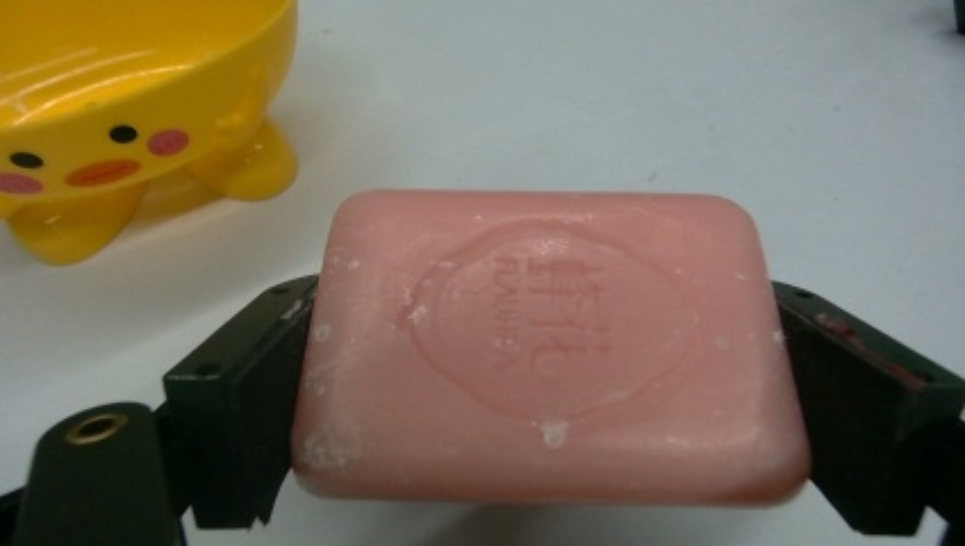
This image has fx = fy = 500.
- the pink soap bar how wide
Report lengths in cm. Roughly is fine. Spell it out.
- Five centimetres
- How long does the pink soap bar measure from end to end, in cm? Roughly is fine. Spell it out.
- Seven centimetres
- distance camera the yellow dish
Report lengths in cm. Roughly is fine. Spell it out.
- Twelve centimetres
- Checking: how far is the pink soap bar from my camera right now, in cm? Roughly is fine. Spell it out.
- Seven centimetres
